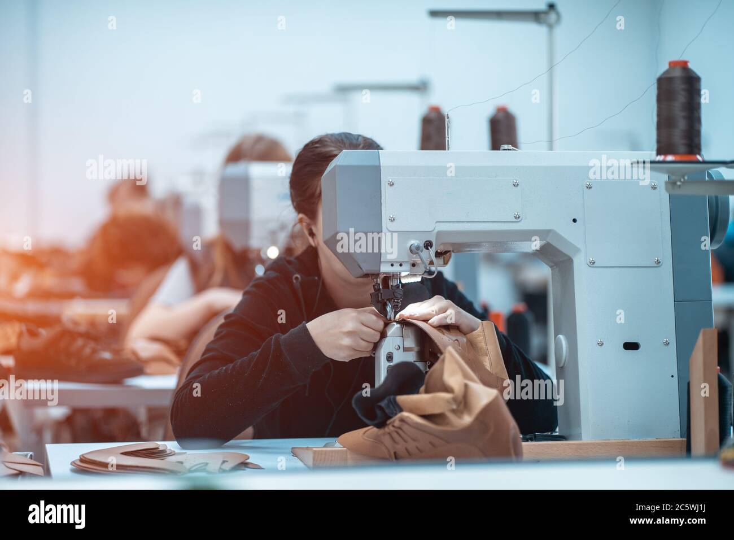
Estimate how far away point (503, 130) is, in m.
2.227
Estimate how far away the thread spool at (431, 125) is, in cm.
265.0
